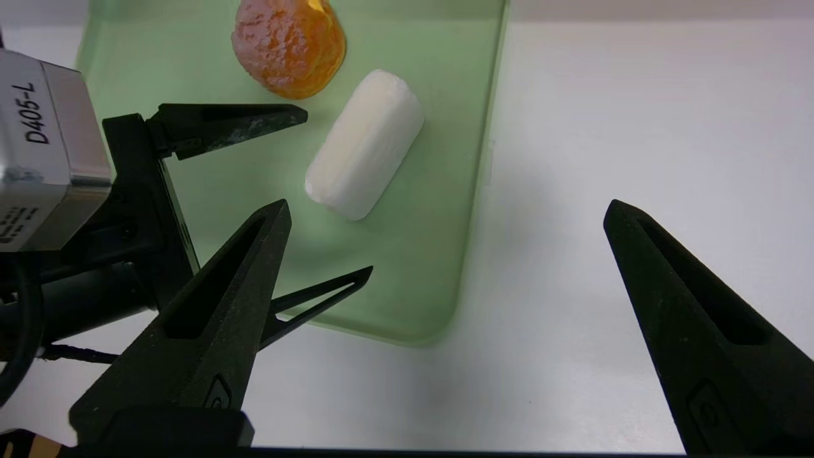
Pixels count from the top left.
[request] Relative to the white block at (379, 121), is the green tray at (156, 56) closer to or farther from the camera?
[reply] farther
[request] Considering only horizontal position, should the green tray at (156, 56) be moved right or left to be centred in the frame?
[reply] right
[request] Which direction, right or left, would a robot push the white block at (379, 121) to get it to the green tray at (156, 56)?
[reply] left
